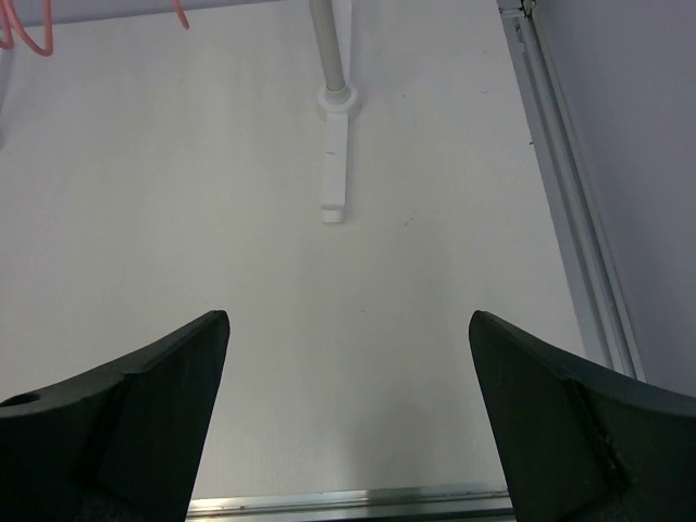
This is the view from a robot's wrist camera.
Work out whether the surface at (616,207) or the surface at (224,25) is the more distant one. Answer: surface at (224,25)
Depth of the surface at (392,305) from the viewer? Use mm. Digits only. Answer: 494
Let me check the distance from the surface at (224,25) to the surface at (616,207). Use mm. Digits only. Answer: 624
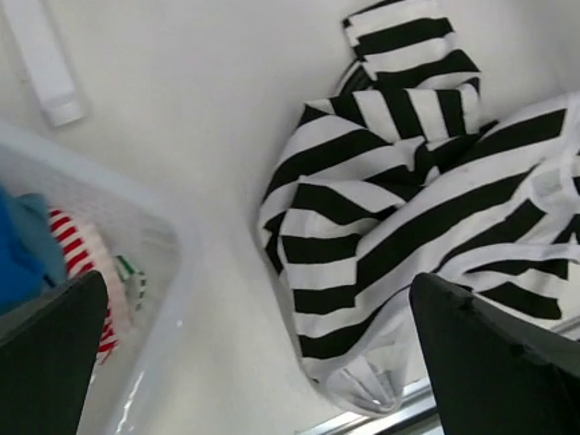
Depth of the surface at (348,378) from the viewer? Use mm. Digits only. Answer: 406
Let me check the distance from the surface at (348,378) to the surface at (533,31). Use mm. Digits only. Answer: 352
